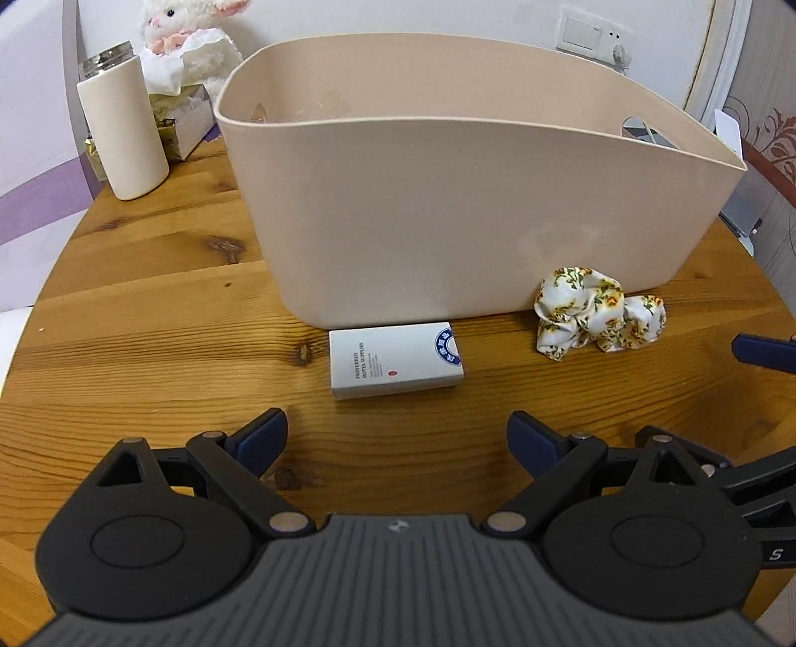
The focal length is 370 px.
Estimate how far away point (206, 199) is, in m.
0.27
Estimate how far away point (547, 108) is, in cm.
27.9
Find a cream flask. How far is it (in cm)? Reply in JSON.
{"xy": [124, 124], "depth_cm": 22.0}
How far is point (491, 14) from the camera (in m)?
0.42
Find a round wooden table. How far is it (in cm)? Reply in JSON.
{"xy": [149, 324], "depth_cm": 19.1}
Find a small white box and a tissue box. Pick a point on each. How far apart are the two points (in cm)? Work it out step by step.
Small white box: pixel (396, 360), depth ≈ 16.7 cm
Tissue box: pixel (183, 120), depth ≈ 29.8 cm
Gap across the image ≈ 32.4 cm
Depth gap = 29.8 - 16.7 = 13.1 cm
Total distance = sqrt(gap across the image^2 + depth gap^2) = sqrt(32.4^2 + 13.1^2) = 34.9 cm
